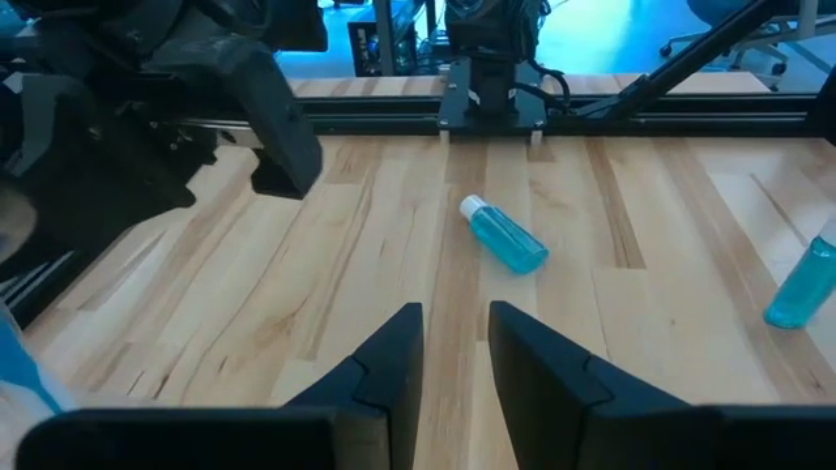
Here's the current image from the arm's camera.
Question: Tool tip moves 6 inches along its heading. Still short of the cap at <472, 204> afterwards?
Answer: yes

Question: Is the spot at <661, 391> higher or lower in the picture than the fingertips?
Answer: The spot at <661, 391> is lower in the picture.

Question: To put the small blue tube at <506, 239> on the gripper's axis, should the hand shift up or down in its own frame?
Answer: Move the gripper down.

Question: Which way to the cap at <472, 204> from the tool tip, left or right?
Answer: The answer is right.

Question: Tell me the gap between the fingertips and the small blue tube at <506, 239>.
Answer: My estimate: 24.3 centimetres.

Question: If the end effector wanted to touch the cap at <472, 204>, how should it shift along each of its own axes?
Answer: It's 3.5 centimetres right, 4.5 centimetres down and 27.3 centimetres forward.

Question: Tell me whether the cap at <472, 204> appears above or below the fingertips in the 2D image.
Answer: The cap at <472, 204> appears above the fingertips in the 2D image.

